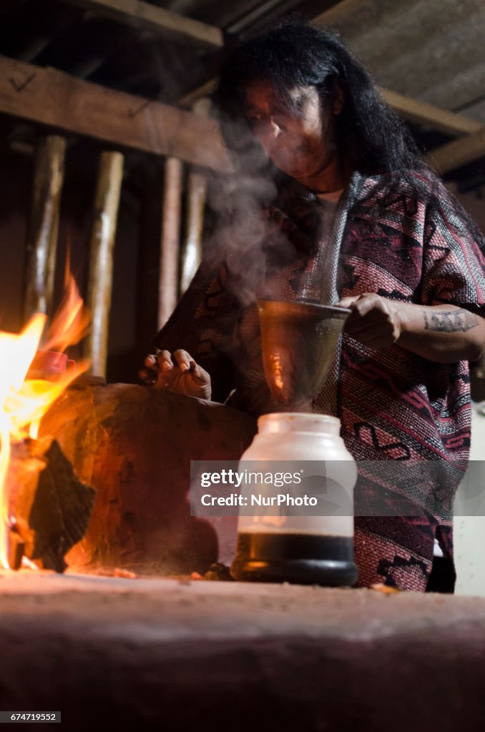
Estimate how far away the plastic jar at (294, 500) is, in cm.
141.0
